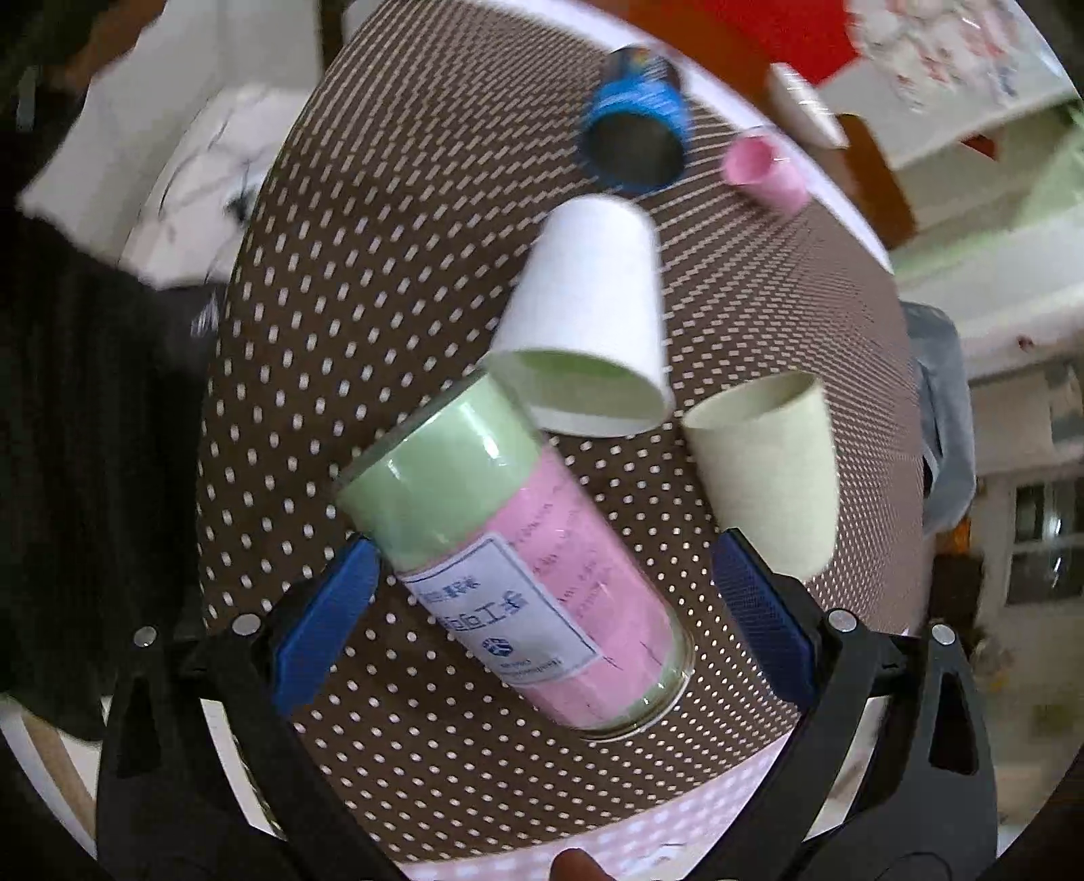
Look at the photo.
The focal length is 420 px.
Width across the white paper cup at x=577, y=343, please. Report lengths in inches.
2.4 inches, roughly.
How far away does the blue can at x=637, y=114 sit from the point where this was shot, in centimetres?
17.9 centimetres from the camera.
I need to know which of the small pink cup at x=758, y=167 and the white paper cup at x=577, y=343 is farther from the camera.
The small pink cup sits farther back.
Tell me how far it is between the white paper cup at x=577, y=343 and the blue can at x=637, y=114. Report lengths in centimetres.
Roughly 15.8 centimetres in a straight line.
